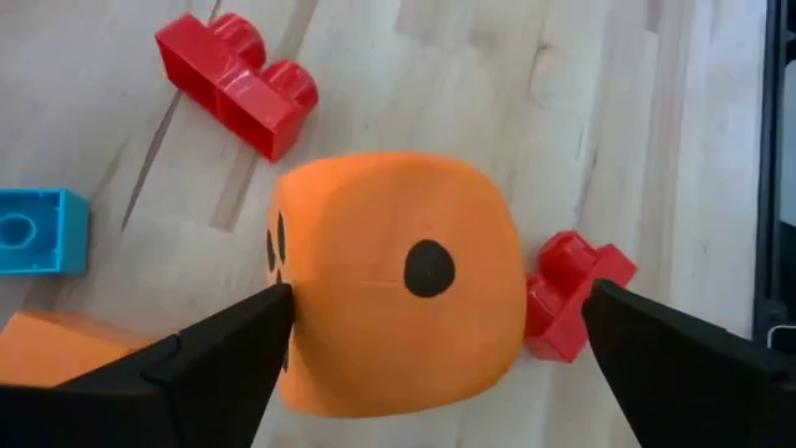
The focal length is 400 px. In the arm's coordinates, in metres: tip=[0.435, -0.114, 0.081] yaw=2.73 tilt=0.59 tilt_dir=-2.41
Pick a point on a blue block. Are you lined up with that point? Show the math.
Blue block: pixel (42, 213)
Spot straight below the gripper: (429, 298)
Error right in the image ~ -0.131 m
Error up in the image ~ 0.032 m
Image right, in the arm's axes = (cos(yaw), sin(yaw)) = (cos(2.73), sin(2.73)) = (-0.916, 0.400)
Image up, in the arm's axes = (-sin(yaw), cos(yaw)) = (-0.400, -0.916)
Move = error right * image right + error up * image up = -0.131 * (-0.916, 0.400) + 0.032 * (-0.400, -0.916) = (0.107, -0.082) m
Goal = tip + move = (0.435, -0.114) + (0.107, -0.082) = (0.542, -0.196) m
Distance to move = sqrt(0.107**2 + (-0.082)**2) = 0.135 m
Lined up (within 0.02 m)? 0.135 >= 0.02, so no
